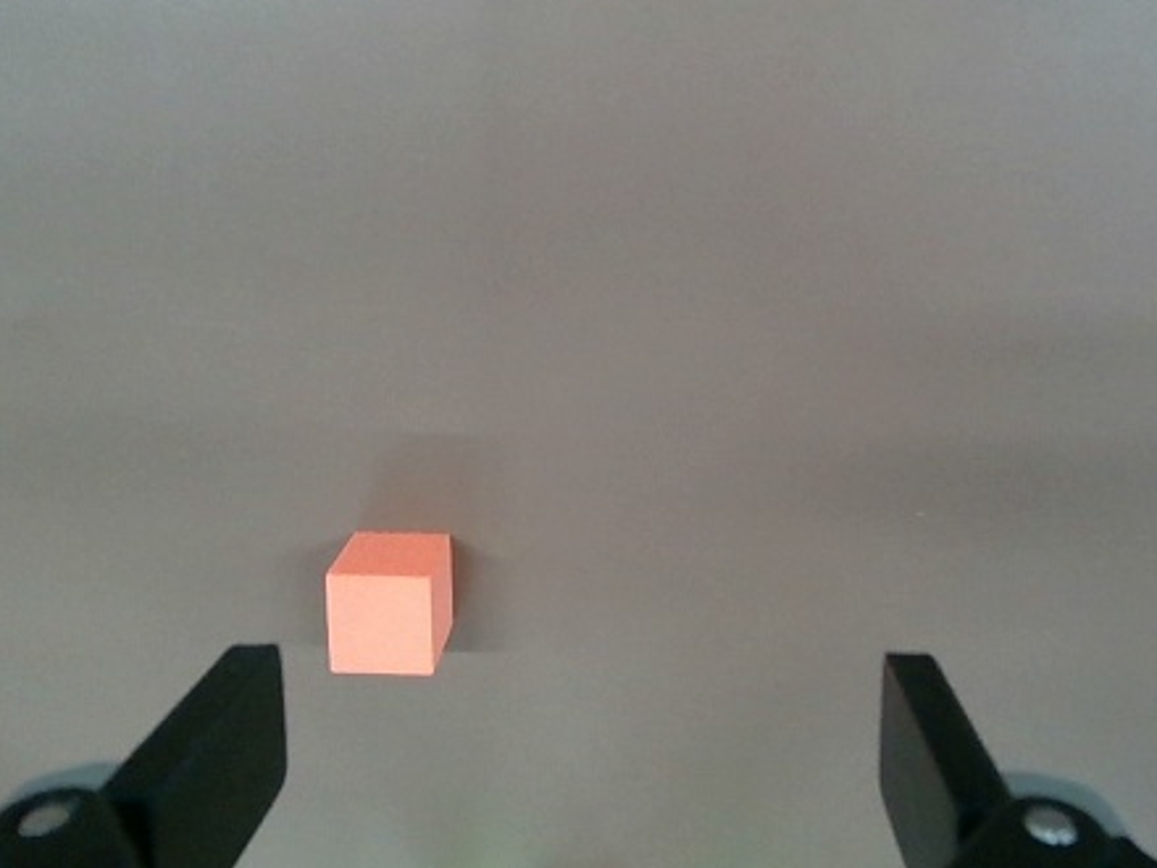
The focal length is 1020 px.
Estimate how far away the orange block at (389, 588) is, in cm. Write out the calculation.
True span ~ 8.3 cm
Edges: (389, 532), (389, 674)
Span in the image = 674 - 532 = 142 px
Distance from the camera = focal length * true span / span in the image = 1020 * 8.3 / 142 = 59.6 cm
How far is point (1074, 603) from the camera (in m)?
0.65
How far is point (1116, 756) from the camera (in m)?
0.67
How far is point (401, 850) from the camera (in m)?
0.69
